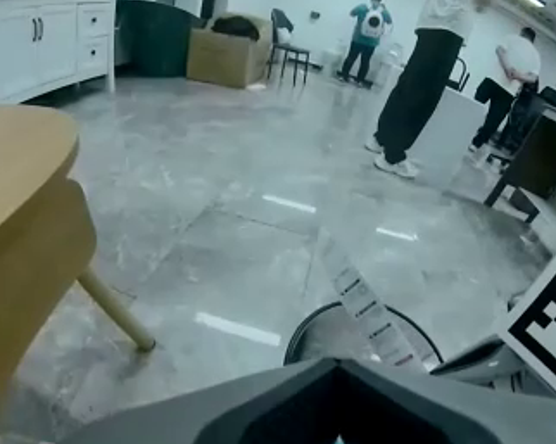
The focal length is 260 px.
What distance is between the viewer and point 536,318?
0.10m

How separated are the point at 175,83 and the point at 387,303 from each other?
7.976ft

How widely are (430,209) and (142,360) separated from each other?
131.4 cm

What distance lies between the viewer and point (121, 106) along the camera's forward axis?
1.60 m

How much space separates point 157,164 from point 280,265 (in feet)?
2.34

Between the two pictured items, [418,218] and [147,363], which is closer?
[147,363]

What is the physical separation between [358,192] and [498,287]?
0.75 m

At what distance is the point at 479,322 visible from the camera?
2.205ft

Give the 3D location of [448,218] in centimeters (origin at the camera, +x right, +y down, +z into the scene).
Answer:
(85.8, -2.3, 115.3)

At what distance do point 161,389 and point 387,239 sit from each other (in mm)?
855

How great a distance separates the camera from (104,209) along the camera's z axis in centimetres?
84.3

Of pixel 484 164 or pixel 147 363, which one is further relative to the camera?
pixel 484 164

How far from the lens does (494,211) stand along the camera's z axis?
136.7cm

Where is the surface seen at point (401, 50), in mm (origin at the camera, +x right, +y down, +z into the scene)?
(2186, -3313, 4117)

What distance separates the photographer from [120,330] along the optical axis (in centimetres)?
54.8

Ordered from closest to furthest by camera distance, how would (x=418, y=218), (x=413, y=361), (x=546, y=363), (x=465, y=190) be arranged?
(x=546, y=363) → (x=413, y=361) → (x=418, y=218) → (x=465, y=190)

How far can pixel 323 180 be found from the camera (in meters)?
1.21

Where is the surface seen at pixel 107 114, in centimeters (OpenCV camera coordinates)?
(-104.9, -63.9, 147.0)

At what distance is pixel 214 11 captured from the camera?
3.54 metres

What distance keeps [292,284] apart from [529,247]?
57.32 inches

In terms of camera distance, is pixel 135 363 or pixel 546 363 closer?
pixel 546 363

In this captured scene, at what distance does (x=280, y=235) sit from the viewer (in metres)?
0.87

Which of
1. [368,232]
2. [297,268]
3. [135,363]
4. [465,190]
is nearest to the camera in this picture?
[135,363]
